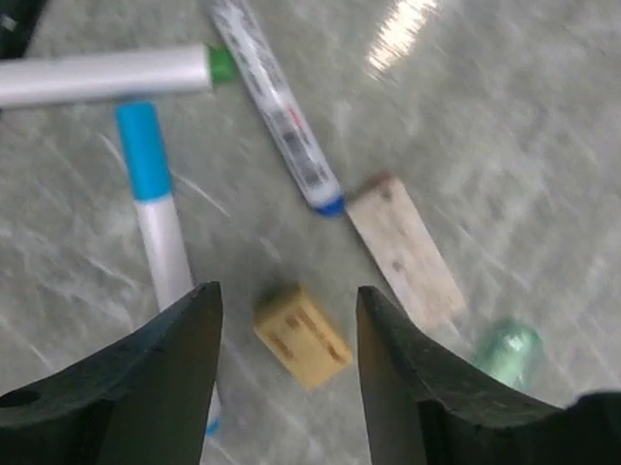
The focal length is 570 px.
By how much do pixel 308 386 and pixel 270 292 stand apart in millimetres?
36

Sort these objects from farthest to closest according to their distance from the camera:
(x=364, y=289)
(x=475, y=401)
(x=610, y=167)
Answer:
(x=610, y=167), (x=364, y=289), (x=475, y=401)

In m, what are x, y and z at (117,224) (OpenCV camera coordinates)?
(-0.065, -0.003, 0.190)

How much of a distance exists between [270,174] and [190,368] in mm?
90

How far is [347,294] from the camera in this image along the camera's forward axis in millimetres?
207

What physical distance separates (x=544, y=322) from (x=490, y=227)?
0.047 metres

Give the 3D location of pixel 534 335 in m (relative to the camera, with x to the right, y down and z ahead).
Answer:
(0.085, 0.039, 0.217)

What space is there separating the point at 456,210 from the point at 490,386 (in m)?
0.124

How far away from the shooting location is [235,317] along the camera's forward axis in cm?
20.5

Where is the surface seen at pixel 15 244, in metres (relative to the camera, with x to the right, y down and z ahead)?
(-0.100, 0.004, 0.189)

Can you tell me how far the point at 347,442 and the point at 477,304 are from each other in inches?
3.03

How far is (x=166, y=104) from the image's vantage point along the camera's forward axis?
178 millimetres

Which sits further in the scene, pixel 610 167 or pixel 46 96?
pixel 610 167

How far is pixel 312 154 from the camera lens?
177mm

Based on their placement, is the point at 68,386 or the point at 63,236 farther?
the point at 63,236

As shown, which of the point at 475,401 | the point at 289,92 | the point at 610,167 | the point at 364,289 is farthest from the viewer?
the point at 610,167

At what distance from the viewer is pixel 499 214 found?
20.1 centimetres

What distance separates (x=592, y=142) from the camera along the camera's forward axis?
195mm

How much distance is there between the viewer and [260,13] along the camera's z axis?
17.2 centimetres

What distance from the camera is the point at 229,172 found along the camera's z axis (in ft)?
0.614

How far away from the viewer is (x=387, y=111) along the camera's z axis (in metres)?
0.185

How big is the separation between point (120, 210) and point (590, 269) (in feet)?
0.563

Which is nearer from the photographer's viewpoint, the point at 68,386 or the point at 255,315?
the point at 68,386
